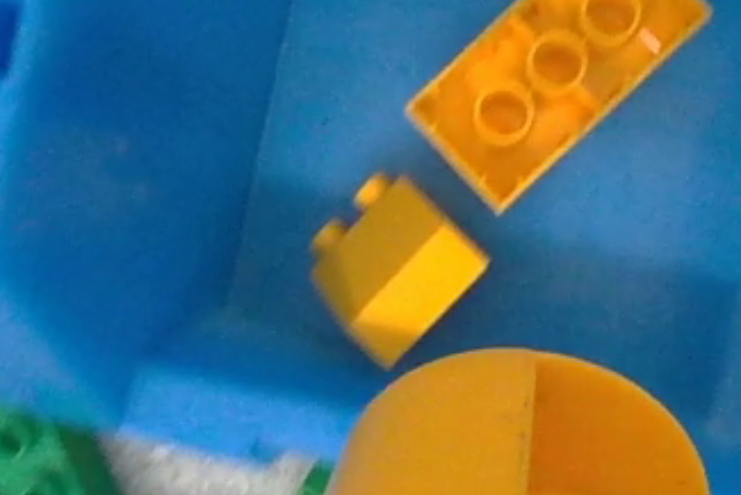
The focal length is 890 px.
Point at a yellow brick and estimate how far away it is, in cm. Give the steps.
Pixel: (557, 62)
Opposite edges: (510, 10), (607, 113)
Size in the image = √((607 - 510)² + (113 - 10)²) = 141 px
True size ≈ 3.1 cm
Depth = focal length · true size / size in the image = 890 · 3.1 / 141 = 19.6 cm
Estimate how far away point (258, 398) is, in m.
0.172
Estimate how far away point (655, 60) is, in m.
0.195
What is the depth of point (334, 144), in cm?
22.1
